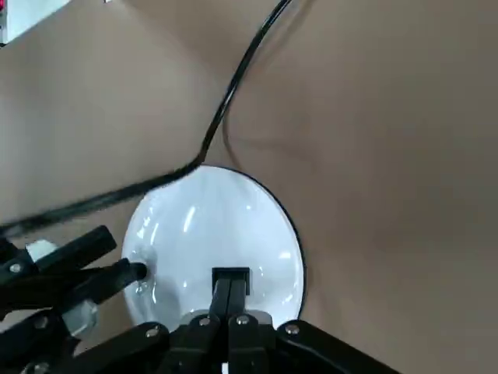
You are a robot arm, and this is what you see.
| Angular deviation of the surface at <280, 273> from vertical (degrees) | 82 |
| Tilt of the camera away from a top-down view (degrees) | 25 |
